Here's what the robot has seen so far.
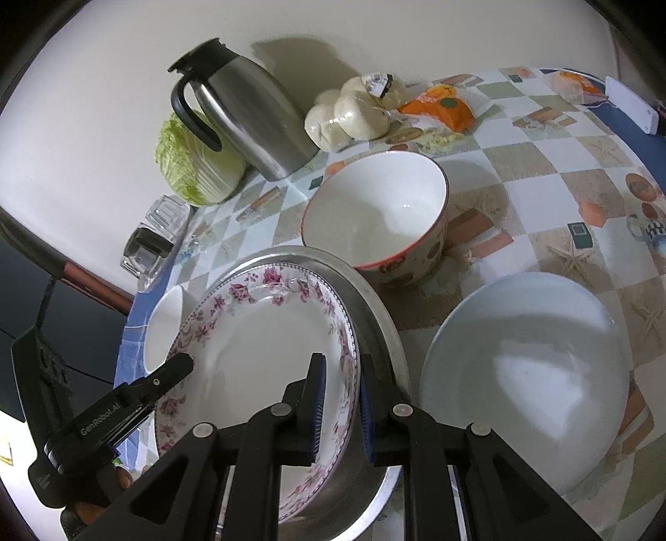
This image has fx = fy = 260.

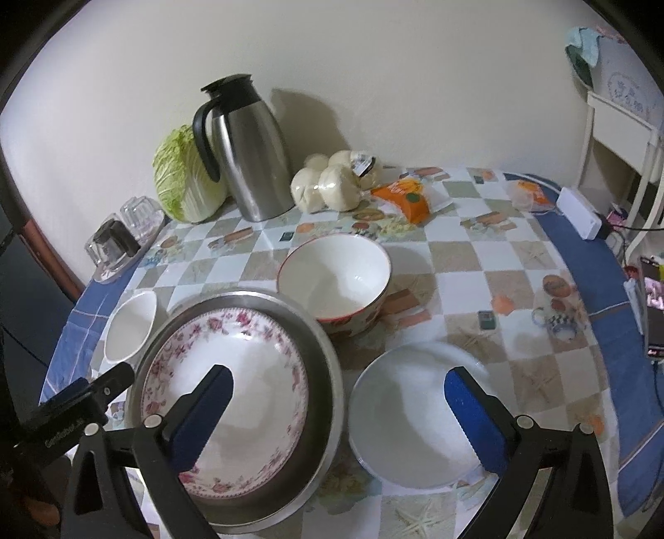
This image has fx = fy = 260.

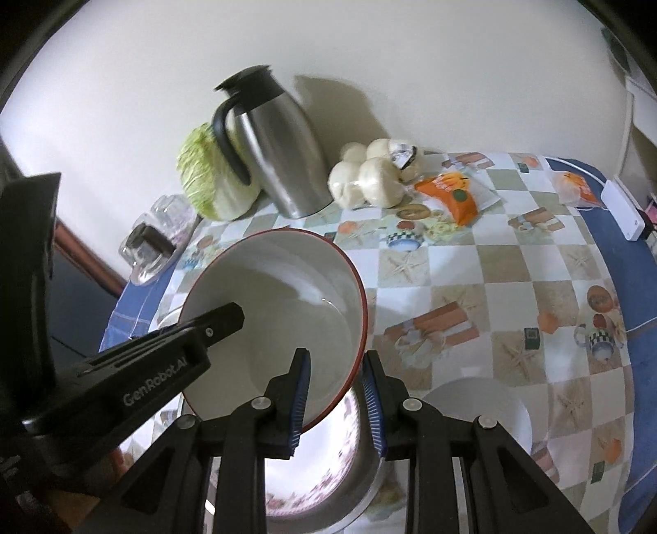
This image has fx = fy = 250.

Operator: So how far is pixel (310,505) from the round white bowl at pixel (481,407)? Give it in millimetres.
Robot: 163 mm.
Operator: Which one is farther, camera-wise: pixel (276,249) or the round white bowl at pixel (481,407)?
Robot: The round white bowl at pixel (481,407).
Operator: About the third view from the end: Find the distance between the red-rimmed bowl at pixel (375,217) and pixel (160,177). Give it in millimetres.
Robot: 632 mm.
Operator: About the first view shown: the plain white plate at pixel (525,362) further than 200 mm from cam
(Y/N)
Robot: N.
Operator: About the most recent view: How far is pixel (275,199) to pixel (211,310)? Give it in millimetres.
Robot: 327 mm.
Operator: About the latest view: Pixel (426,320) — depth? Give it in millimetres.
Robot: 265 mm.
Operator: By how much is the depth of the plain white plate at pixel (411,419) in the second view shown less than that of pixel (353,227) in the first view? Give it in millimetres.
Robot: 39 mm.
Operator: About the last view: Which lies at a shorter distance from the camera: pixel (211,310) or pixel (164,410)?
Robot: Pixel (211,310).
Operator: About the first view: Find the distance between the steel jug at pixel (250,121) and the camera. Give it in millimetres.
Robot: 298 mm.
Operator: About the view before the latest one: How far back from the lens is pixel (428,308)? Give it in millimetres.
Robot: 272 mm.
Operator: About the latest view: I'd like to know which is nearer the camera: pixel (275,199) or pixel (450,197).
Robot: Pixel (450,197).
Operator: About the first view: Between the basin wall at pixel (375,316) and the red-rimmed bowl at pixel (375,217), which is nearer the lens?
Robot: The basin wall.
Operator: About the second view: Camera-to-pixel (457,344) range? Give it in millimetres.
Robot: 238 mm.
